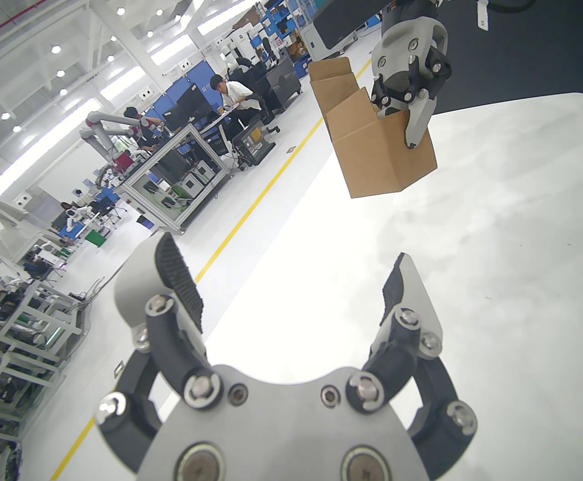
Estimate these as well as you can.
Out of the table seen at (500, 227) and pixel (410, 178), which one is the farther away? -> table seen at (500, 227)
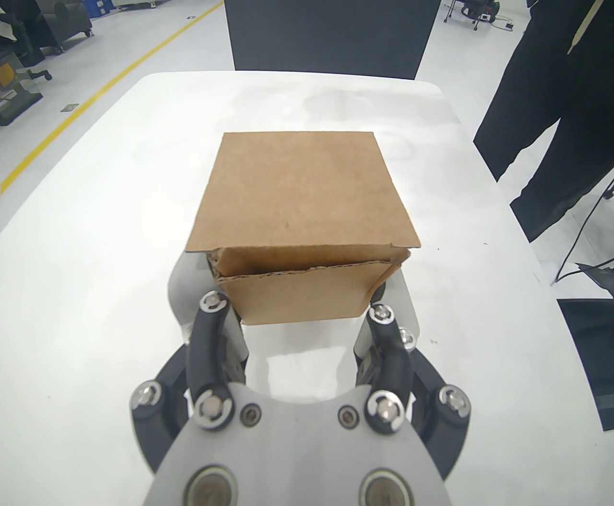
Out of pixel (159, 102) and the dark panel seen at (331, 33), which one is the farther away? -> dark panel seen at (331, 33)
